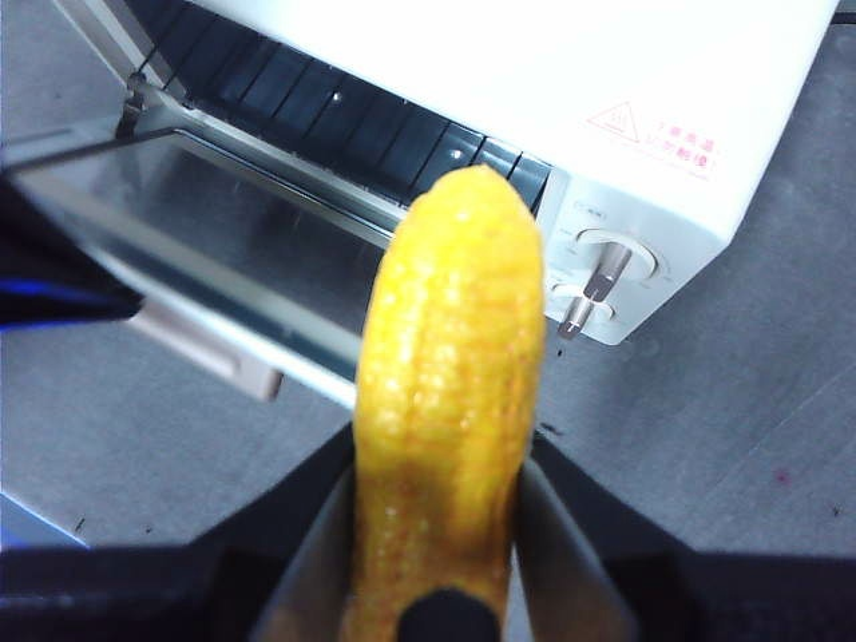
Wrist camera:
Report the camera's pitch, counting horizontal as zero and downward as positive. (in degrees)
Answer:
75°
